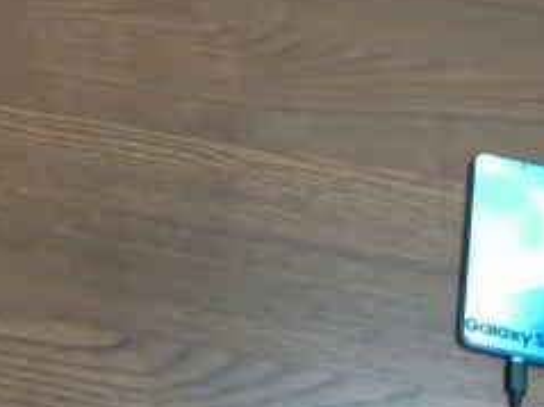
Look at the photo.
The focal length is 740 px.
Is the spot at pixel (467, 353) further away from the camera than the spot at pixel (35, 108)? Answer yes or no.
no

Say the depth of the spot at pixel (142, 101).
about 556mm

What distance is the spot at pixel (42, 123) from the camera at?
about 534mm

Say whether the spot at pixel (353, 319) sits closer to the lens than the spot at pixel (276, 42) does. Answer yes or no.
yes

How far is the spot at pixel (73, 126) from where the picture was taken?
about 535mm

Kindly provide the distance between the spot at pixel (42, 123) and the spot at pixel (353, 319).
about 263mm

